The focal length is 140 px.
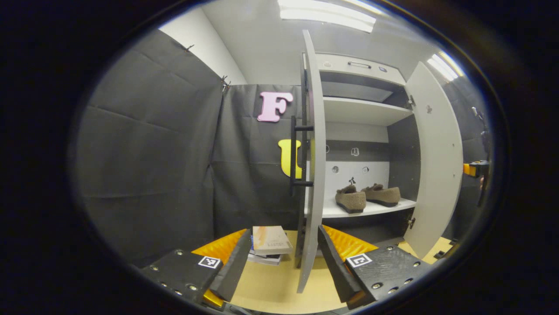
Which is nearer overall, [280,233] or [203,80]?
[280,233]

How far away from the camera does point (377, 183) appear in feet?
2.183

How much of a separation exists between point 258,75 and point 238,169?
2616 millimetres

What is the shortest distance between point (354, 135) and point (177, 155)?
102.5 cm

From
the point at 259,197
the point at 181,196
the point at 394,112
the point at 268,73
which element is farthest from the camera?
the point at 268,73

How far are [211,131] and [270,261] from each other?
3.415 feet

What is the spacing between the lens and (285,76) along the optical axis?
249.8cm

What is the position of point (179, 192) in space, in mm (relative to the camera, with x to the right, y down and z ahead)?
(-586, 222, 643)

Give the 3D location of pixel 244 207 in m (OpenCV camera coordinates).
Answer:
(-0.256, 0.400, 0.941)

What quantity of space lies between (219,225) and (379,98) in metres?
1.517

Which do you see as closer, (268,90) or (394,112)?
(394,112)

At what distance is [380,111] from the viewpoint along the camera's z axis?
49.5 centimetres

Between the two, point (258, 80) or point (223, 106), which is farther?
point (258, 80)

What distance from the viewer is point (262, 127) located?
3.401 ft

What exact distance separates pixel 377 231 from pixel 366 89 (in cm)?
83.4

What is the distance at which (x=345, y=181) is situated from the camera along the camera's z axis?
694 millimetres

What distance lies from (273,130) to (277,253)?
905mm

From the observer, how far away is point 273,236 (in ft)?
1.879

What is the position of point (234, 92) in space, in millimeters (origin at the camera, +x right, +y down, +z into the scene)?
(-411, -694, 1091)

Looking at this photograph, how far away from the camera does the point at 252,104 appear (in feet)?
3.511

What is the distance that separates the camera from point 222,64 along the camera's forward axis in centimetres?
158.9

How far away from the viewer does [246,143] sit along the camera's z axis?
3.326 ft

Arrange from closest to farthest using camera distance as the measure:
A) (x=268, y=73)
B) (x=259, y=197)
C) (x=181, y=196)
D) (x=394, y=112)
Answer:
(x=394, y=112) < (x=181, y=196) < (x=259, y=197) < (x=268, y=73)
